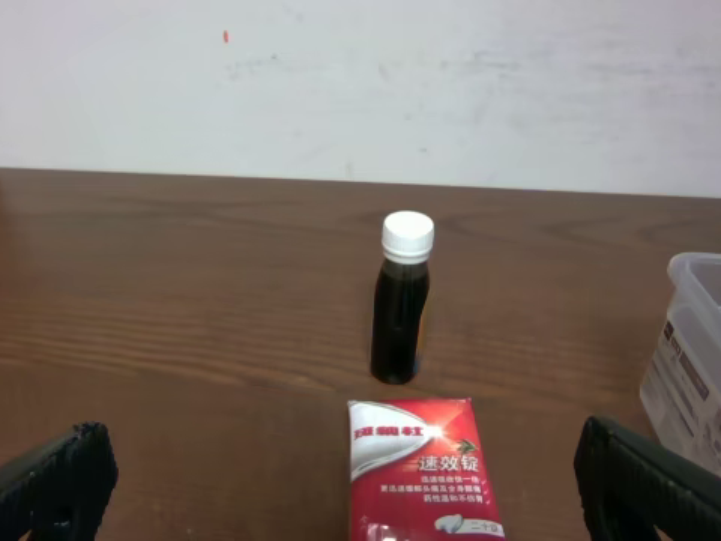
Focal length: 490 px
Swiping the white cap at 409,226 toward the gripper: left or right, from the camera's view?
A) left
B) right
A
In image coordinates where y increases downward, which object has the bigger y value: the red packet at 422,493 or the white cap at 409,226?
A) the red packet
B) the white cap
A
